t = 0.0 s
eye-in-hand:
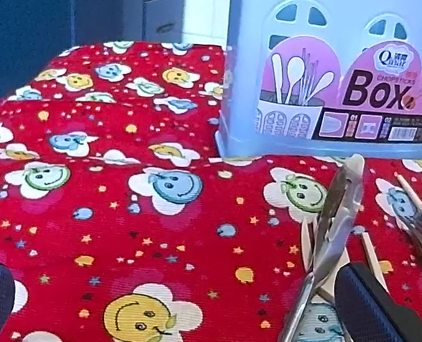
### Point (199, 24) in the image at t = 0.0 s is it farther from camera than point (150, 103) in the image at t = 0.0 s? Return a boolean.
True

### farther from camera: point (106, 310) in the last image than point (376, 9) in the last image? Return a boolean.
False

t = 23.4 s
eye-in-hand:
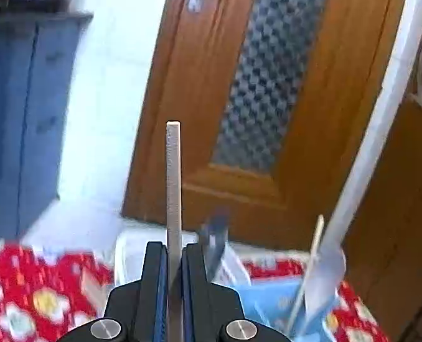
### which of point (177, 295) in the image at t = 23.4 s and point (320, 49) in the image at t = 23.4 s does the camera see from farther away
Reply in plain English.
Looks like point (320, 49) in the image at t = 23.4 s.

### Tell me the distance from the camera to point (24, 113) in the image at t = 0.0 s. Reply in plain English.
Close to 29.8 centimetres.

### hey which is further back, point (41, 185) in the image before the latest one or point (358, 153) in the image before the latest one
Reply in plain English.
Point (358, 153) in the image before the latest one, it's more distant.

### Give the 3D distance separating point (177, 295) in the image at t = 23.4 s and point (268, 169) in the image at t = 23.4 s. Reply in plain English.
The distance is about 142.7 centimetres.

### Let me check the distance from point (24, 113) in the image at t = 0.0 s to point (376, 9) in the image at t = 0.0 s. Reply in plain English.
About 28.2 centimetres.

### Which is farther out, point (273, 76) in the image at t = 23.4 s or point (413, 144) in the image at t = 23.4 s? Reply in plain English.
Point (273, 76) in the image at t = 23.4 s lies farther out.

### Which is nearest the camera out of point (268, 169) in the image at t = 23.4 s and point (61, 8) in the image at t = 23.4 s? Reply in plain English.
Point (61, 8) in the image at t = 23.4 s, I think.

